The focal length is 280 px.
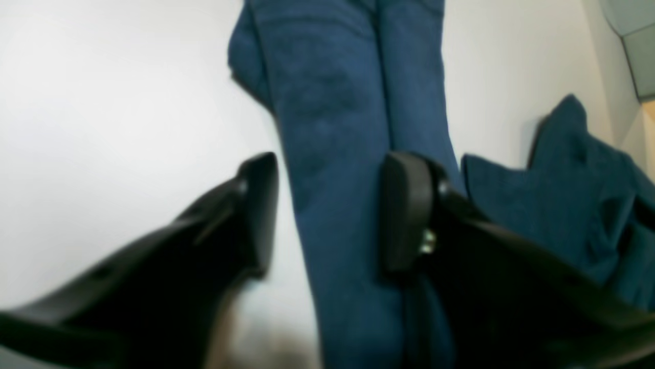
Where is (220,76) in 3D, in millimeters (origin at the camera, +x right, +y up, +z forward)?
(-44, 44, 109)

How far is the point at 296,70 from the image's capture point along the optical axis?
11.5 cm

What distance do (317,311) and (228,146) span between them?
0.246 ft

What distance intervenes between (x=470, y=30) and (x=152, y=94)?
200 mm

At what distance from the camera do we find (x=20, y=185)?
0.260ft

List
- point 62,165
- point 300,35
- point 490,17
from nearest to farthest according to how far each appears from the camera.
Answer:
point 62,165
point 300,35
point 490,17

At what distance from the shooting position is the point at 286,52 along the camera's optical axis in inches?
4.60

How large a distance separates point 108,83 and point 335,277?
0.107 meters

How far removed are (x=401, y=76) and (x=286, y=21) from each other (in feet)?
0.205

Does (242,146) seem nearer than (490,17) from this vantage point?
Yes

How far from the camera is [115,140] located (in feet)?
0.299

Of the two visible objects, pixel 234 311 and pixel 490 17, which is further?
pixel 490 17

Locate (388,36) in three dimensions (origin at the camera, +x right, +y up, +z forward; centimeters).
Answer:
(2.9, 8.0, 14.6)

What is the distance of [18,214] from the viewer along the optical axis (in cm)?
7.8

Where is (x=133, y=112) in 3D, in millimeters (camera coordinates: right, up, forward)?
(-68, 26, 94)

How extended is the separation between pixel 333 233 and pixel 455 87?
0.128 m

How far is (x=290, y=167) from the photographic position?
0.372 feet

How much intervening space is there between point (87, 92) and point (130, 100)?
0.039 ft

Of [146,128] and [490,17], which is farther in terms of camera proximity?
[490,17]

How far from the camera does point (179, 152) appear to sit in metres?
0.099

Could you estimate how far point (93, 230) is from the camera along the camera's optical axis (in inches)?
3.36

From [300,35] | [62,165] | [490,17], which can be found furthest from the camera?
[490,17]

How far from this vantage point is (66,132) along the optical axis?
0.086 m
